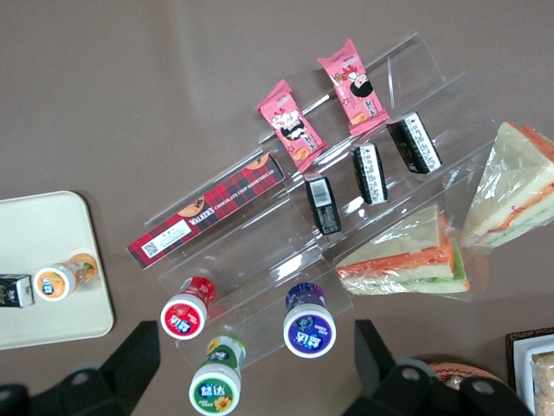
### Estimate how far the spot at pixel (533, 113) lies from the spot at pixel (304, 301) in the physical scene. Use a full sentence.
Measured in 3D, the distance from the spot at pixel (304, 301) to the spot at pixel (533, 113) is 48.0 centimeters.

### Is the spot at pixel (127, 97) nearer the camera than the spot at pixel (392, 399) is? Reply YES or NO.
NO

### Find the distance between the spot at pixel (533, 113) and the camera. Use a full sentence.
Along the camera's viewing axis, the spot at pixel (533, 113) is 52.7 centimeters out.

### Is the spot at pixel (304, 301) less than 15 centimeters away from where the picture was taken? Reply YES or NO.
NO

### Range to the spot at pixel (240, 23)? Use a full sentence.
The estimated depth of the spot at pixel (240, 23) from the camera is 51.7 centimeters.

